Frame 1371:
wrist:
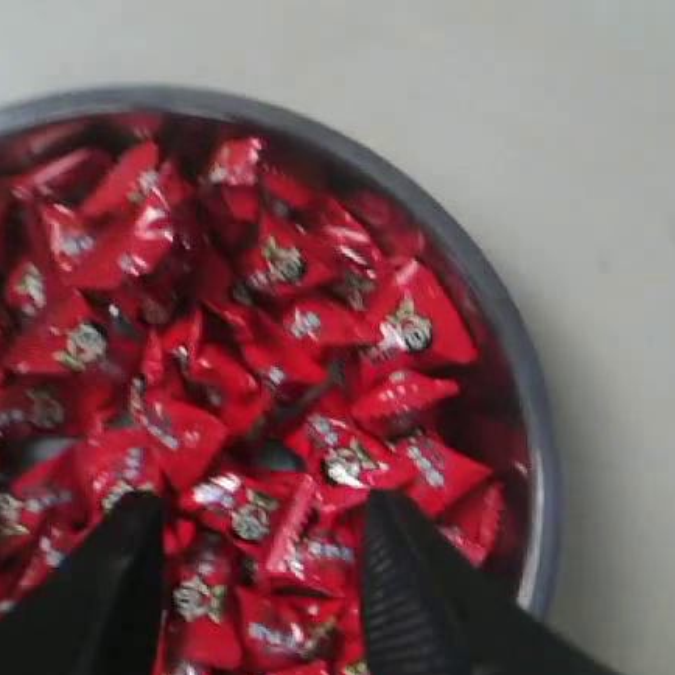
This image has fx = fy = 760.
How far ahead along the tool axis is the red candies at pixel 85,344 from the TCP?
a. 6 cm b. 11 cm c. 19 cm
b.

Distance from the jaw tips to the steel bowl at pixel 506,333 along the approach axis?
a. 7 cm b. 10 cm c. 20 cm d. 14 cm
b.

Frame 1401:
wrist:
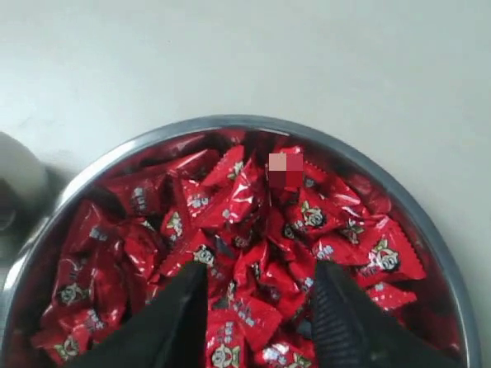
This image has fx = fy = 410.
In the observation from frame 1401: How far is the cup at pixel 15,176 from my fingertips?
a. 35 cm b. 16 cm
b.

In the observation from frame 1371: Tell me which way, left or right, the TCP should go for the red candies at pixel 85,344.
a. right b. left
b.

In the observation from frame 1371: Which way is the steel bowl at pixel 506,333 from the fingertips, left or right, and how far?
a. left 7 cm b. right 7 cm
b.

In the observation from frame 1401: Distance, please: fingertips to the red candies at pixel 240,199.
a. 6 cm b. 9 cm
b.

